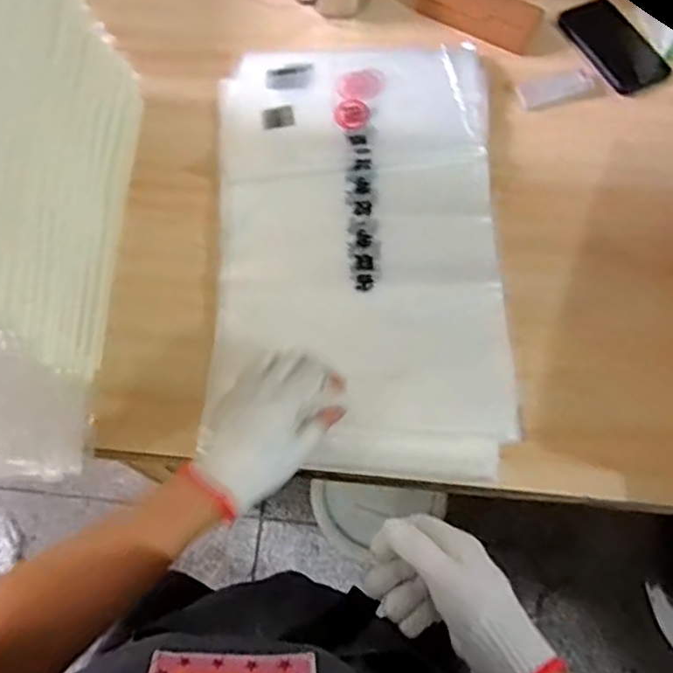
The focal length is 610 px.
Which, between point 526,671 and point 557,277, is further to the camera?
point 557,277

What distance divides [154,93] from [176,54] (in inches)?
4.71

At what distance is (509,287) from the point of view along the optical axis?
2.141 feet

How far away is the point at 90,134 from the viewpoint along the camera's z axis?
0.592 m

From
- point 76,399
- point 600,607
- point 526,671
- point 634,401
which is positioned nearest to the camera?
point 526,671

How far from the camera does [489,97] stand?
727 millimetres

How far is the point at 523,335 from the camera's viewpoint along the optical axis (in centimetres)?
62.9

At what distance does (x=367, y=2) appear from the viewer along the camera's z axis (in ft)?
2.677

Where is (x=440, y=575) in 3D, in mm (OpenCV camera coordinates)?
(72, 166, 431)

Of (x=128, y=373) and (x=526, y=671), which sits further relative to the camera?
(x=128, y=373)

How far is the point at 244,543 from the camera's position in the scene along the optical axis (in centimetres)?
133.7

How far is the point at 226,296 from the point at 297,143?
210 mm

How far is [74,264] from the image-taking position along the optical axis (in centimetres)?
55.2

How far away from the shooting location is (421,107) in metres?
0.711

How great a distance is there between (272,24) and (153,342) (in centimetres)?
46.5

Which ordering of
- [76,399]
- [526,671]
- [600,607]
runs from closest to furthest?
[526,671] < [76,399] < [600,607]

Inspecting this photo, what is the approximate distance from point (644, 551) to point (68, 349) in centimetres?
122.7

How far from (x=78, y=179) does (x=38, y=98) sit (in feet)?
0.312

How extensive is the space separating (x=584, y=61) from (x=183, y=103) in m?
0.498

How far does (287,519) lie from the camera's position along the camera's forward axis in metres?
1.358

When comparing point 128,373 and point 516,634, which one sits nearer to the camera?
point 516,634

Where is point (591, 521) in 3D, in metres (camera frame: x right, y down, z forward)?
(0.534, 0.388, 1.305)

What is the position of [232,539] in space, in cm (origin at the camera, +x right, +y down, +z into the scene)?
(-22.8, 44.2, 133.8)
